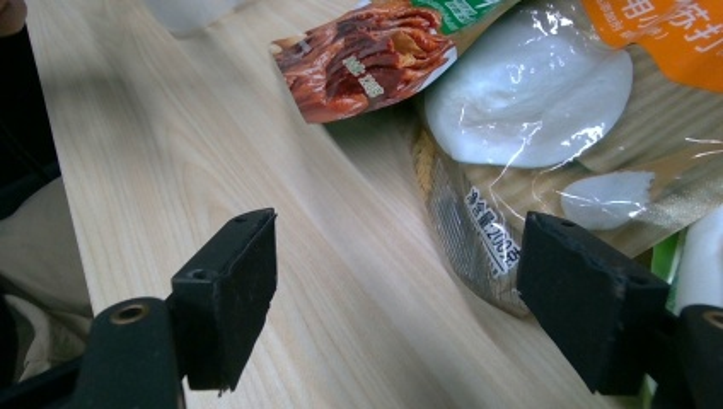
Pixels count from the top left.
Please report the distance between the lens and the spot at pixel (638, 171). 0.12 m
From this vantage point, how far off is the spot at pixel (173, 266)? 0.18 m
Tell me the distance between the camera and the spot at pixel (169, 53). 0.30 m
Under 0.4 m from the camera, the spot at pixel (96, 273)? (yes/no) yes
